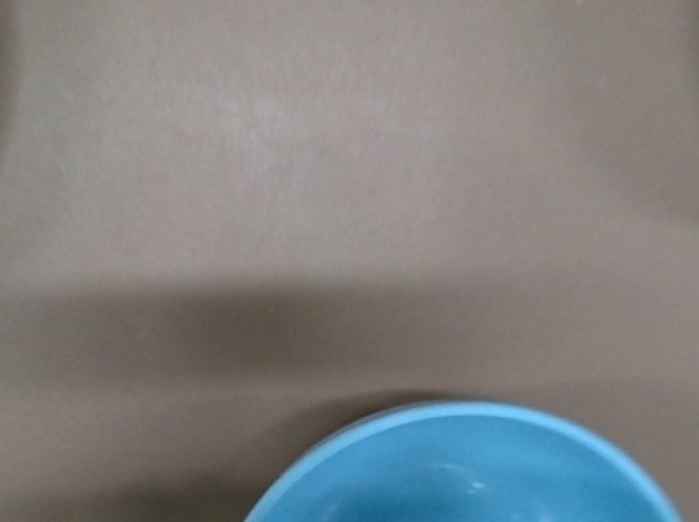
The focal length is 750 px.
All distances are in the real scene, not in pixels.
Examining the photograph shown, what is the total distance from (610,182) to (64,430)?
0.195 meters

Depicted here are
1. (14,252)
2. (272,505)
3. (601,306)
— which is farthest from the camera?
(601,306)

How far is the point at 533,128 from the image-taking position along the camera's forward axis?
247 millimetres

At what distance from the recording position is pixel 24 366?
0.232 meters

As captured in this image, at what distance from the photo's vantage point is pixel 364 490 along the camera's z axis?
22.4cm

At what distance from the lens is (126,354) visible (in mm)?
235

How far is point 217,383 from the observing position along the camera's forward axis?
0.784 feet

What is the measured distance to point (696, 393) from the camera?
0.257m

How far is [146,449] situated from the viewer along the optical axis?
237 mm

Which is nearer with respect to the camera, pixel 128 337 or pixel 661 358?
pixel 128 337

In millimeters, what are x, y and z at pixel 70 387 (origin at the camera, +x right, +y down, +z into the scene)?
(-89, 40, 234)

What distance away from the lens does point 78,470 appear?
9.26 inches

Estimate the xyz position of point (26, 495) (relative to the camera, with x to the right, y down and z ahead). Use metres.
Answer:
(-0.104, 0.076, 0.234)

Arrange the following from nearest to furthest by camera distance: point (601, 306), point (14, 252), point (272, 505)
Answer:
point (272, 505), point (14, 252), point (601, 306)

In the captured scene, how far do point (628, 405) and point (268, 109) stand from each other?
6.11 inches

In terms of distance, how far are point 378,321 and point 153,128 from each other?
94 millimetres

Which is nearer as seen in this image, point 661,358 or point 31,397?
point 31,397

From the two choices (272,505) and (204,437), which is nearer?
(272,505)

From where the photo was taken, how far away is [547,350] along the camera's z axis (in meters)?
0.251

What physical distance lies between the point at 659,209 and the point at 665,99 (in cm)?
3.6

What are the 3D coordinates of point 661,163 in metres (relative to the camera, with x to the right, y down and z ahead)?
(0.103, -0.032, 0.252)

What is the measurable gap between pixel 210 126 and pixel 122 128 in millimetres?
27

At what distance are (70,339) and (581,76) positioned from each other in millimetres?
185
